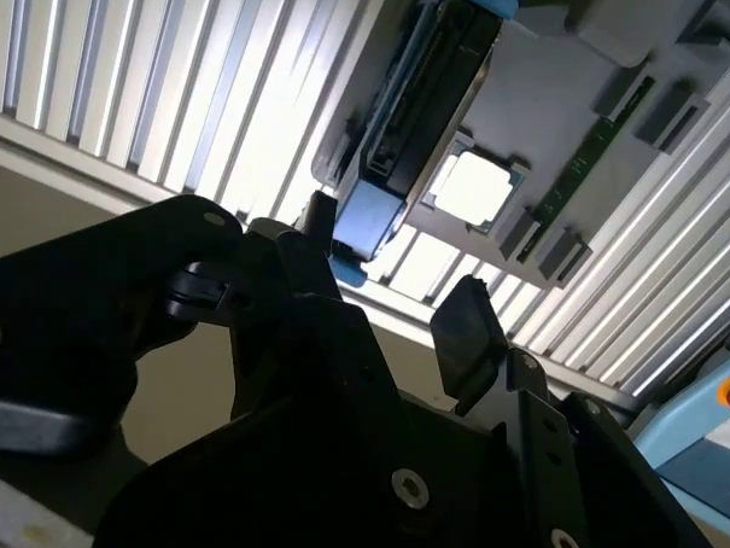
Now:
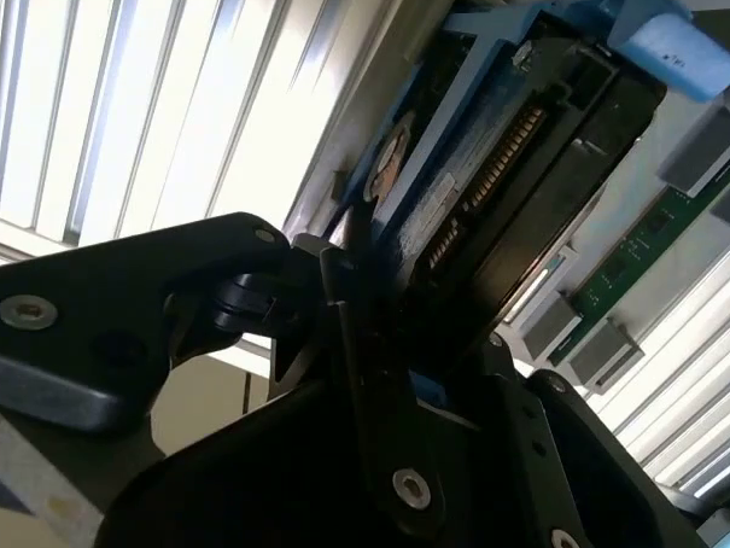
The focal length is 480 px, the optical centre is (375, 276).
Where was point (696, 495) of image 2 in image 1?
[634, 394]
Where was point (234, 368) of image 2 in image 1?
hidden
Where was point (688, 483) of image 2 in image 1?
[627, 382]
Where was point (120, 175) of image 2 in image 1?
[172, 114]
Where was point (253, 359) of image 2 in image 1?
hidden
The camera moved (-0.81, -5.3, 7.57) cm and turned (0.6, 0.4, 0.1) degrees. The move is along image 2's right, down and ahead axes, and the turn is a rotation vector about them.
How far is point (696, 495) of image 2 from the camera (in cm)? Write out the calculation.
Same point in image 1: (634, 394)
Lens distortion: small
With the camera's turn undone = (634, 394) rotated by (-0.6, -0.4, -0.1) degrees = (631, 398)
Parallax in y = 398 - 495 = -97 px
Pixels from centre = 398 - 276 = 122 px
Depth = (focal length · move down - pixels from centre · move ahead) / parallax = (480 · (-5.3) - 122 · 7.57) / (-97) = (-2544 - 923.54) / (-97) = -3467.54 / (-97) = 35.7 cm
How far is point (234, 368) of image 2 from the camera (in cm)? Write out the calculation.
Same point in image 1: hidden, so can't triangulate
Depth ≈ 29.8 cm
